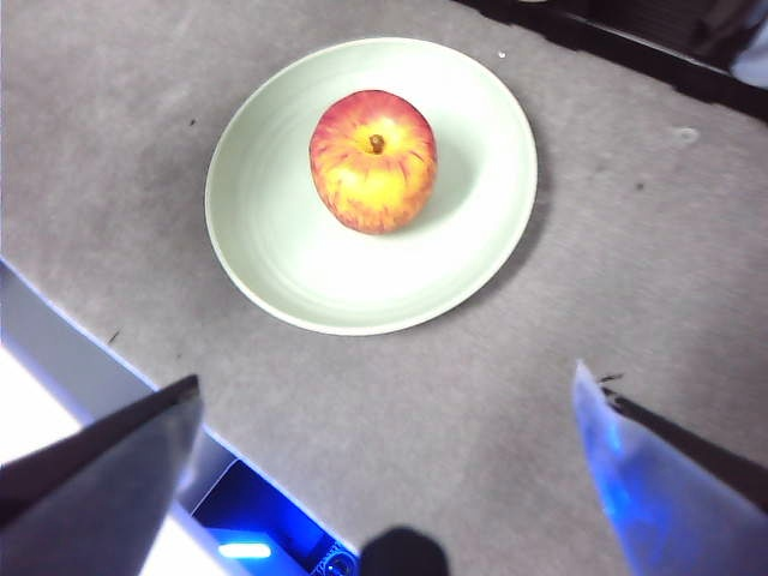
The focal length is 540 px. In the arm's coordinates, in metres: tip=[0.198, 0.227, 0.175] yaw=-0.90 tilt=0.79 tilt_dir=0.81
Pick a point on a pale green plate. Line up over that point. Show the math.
Pale green plate: pixel (331, 279)
Going straight down, the gripper lands at: (432, 460)
Error right in the image ≈ -0.057 m
Error up in the image ≈ 0.102 m
Image right, in the arm's axes = (cos(yaw), sin(yaw)) = (cos(-0.90), sin(-0.90)) = (0.622, -0.783)
Image up, in the arm's axes = (-sin(yaw), cos(yaw)) = (0.783, 0.622)
Move = error right × image right + error up × image up = -0.057 × (0.622, -0.783) + 0.102 × (0.783, 0.622) = (0.044, 0.108) m
Goal = tip + move = (0.198, 0.227) + (0.044, 0.108) = (0.242, 0.335) m
Length of the move = √(0.044² + 0.108²) = 0.117 m
Already lined up (within 0.02 m)? 0.117 ≥ 0.02, so no
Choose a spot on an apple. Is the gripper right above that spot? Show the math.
Apple: pixel (372, 144)
Going straight down, the gripper lands at: (432, 460)
Error right in the image ≈ -0.024 m
Error up in the image ≈ 0.149 m
Image right, in the arm's axes = (cos(yaw), sin(yaw)) = (cos(-0.90), sin(-0.90)) = (0.622, -0.783)
Image up, in the arm's axes = (-sin(yaw), cos(yaw)) = (0.783, 0.622)
Move = error right × image right + error up × image up = -0.024 × (0.622, -0.783) + 0.149 × (0.783, 0.622) = (0.102, 0.111) m
Goal = tip + move = (0.198, 0.227) + (0.102, 0.111) = (0.300, 0.338) m
Length of the move = √(0.102² + 0.111²) = 0.151 m
Lined up (within 0.02 m)? 0.151 ≥ 0.02, so no
